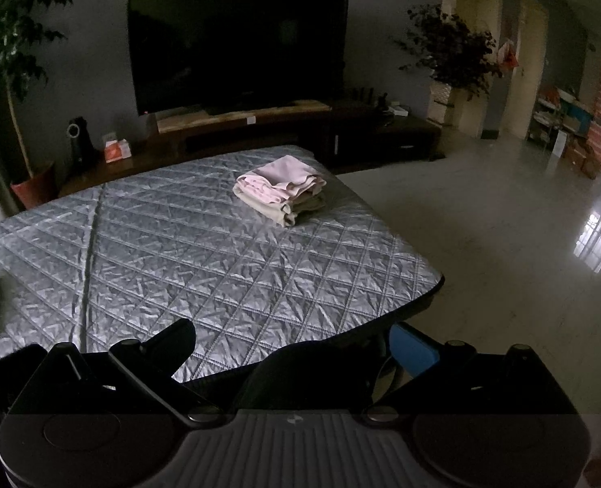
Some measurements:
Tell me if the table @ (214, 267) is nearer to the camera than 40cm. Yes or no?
no
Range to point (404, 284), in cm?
roughly 50.6cm
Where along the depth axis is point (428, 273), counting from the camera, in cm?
roughly 53.1cm
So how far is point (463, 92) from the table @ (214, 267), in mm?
roughly 2195mm
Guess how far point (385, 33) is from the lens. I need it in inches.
roughly 64.8in
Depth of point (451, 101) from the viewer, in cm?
roughly 182.1cm
